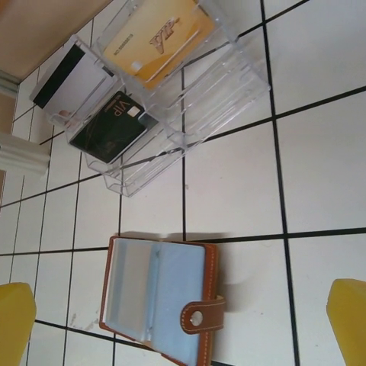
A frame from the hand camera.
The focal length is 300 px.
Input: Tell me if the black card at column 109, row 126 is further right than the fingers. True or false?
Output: false
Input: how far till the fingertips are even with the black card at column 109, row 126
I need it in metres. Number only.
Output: 0.237
